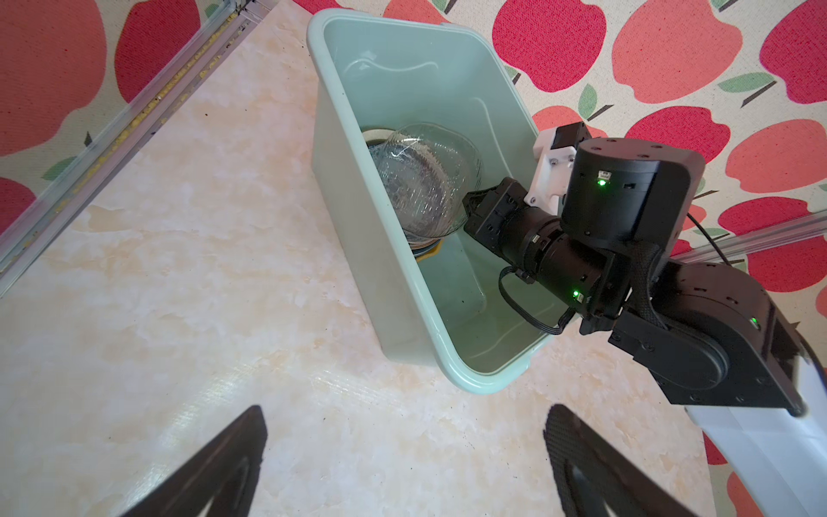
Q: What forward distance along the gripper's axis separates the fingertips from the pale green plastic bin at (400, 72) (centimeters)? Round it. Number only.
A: 37
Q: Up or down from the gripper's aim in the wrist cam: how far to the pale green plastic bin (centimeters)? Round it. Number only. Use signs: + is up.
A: 12
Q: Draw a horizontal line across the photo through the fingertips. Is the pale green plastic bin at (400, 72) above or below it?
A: above
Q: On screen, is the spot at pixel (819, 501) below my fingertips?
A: yes
